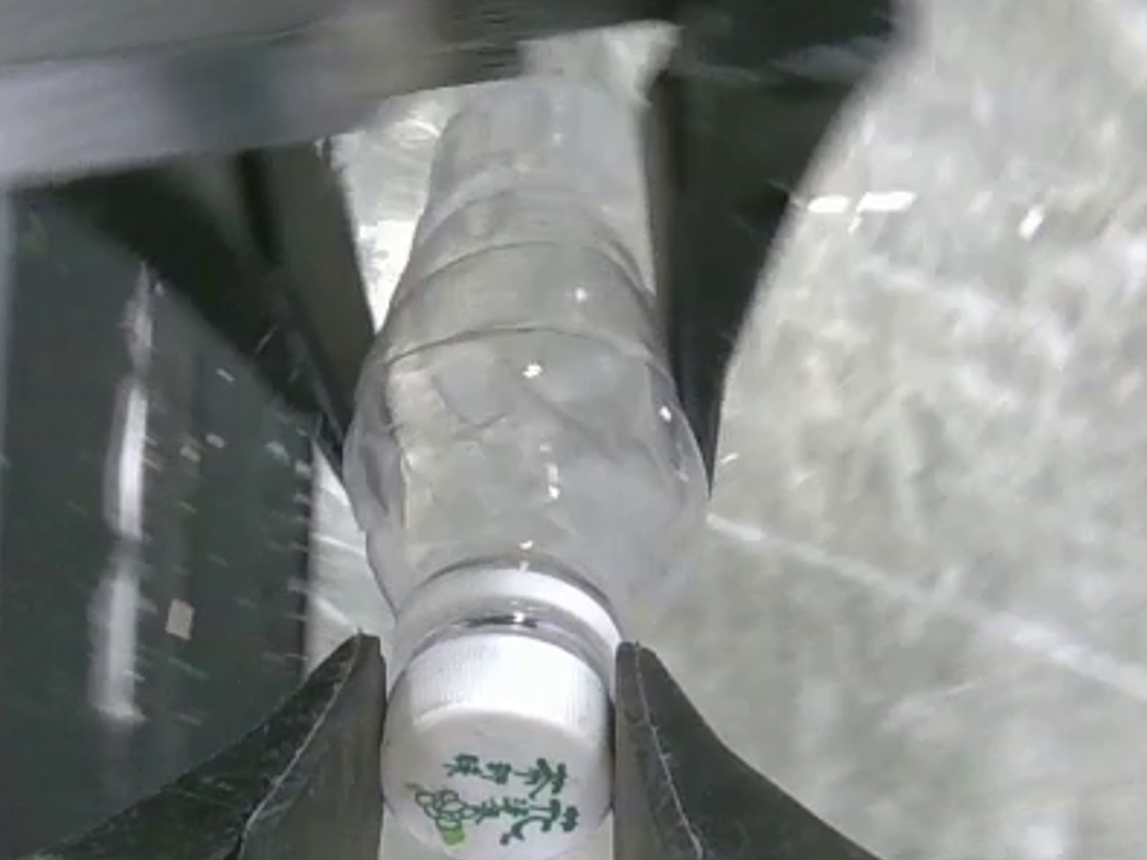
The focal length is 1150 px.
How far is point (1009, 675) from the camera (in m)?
0.379
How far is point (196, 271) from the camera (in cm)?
15.6
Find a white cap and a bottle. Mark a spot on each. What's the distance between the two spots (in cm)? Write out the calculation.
White cap: pixel (495, 736), depth ~ 13.2 cm
Bottle: pixel (527, 483), depth ~ 16.0 cm
Gap across the image ~ 3.1 cm
Depth gap = 16.0 - 13.2 = 2.8 cm
Distance = sqrt(gap across the image**2 + depth gap**2) = sqrt(3.1**2 + 2.8**2) = 4.2 cm
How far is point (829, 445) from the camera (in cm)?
39.6
